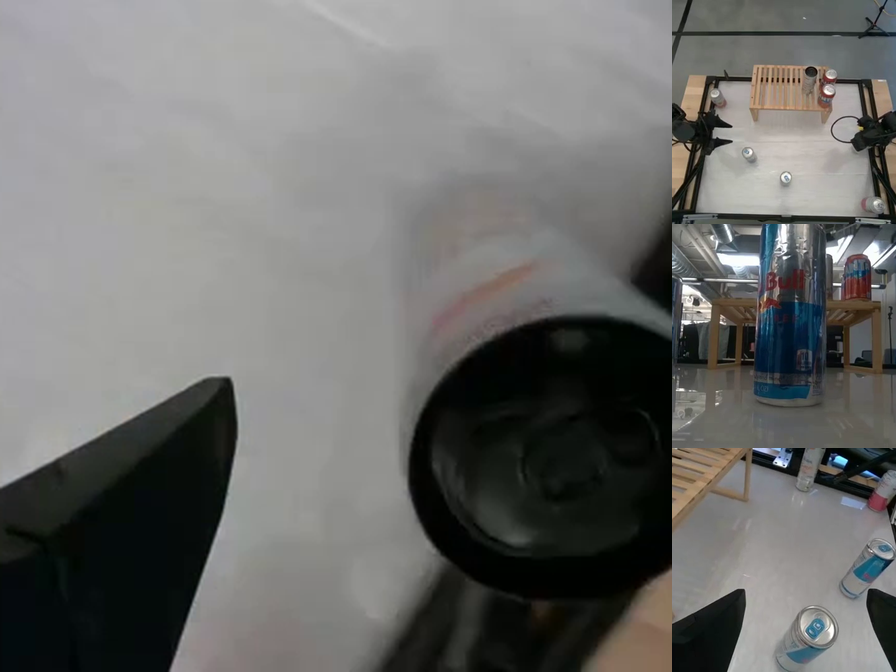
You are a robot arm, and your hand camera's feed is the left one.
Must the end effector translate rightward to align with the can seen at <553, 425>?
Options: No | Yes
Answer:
Yes
